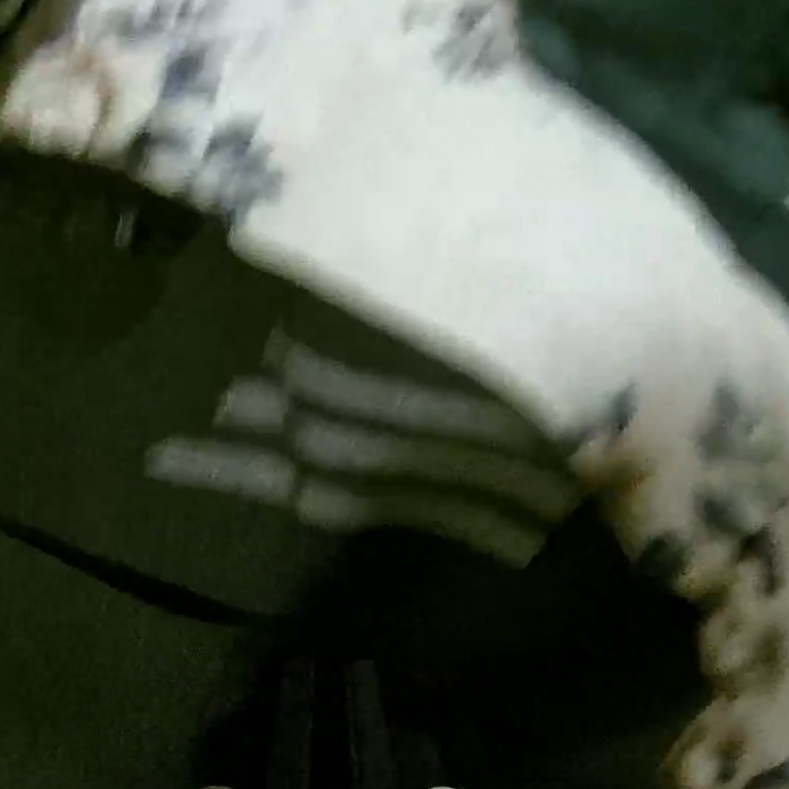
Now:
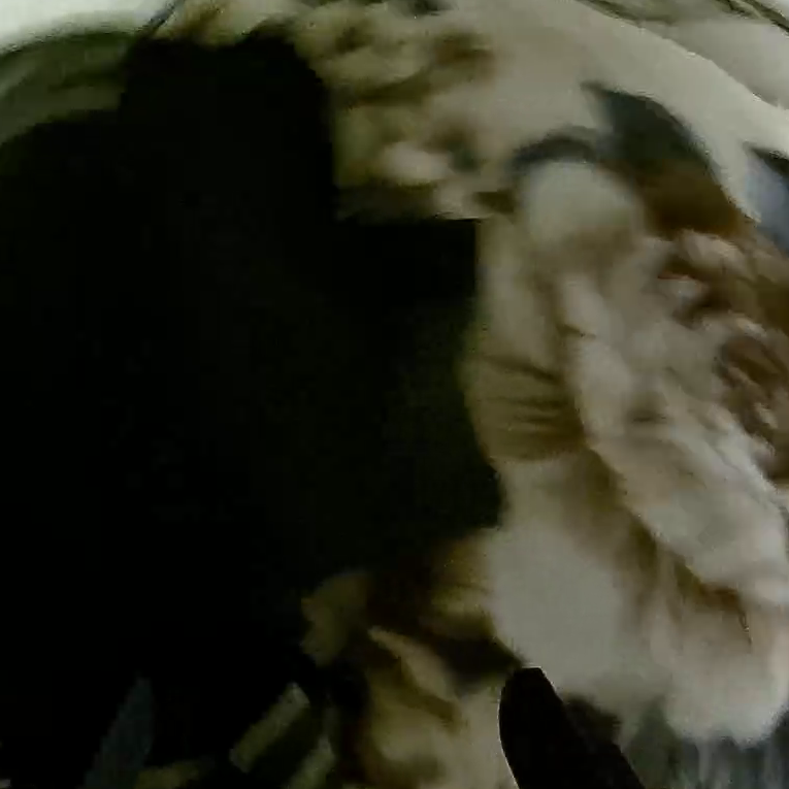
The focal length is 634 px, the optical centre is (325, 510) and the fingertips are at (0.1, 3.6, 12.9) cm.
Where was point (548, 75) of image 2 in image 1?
out of view
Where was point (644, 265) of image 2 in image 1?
out of view
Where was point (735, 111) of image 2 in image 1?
out of view
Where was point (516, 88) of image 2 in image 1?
[782, 707]
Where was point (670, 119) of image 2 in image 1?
out of view
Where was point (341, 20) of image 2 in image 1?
[715, 570]
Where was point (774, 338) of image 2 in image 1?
out of view
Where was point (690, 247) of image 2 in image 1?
out of view
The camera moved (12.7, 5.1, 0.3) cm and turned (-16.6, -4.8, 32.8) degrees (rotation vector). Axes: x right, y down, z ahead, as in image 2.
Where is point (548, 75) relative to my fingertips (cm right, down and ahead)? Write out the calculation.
Same point in image 1: out of view, so can't triangulate
Depth by eye: about 17.3 cm
Right of the camera: about 7.8 cm
Down from the camera: about -15.2 cm
From the fingertips = (right, down, depth) - fingertips = (7.8, -15.2, 17.3) - (0.1, 3.6, 12.9) = (7.7, -18.8, 4.4) cm
Between the fingers? no
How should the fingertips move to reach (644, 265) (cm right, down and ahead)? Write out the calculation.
Same point in image 1: out of view, so can't triangulate
Depth by eye: about 16.9 cm
Right of the camera: about 10.0 cm
Down from the camera: about -7.7 cm
From the fingertips = (right, down, depth) - fingertips = (10.0, -7.7, 16.9) - (0.1, 3.6, 12.9) = (9.9, -11.3, 4.0) cm
Between the fingers? no
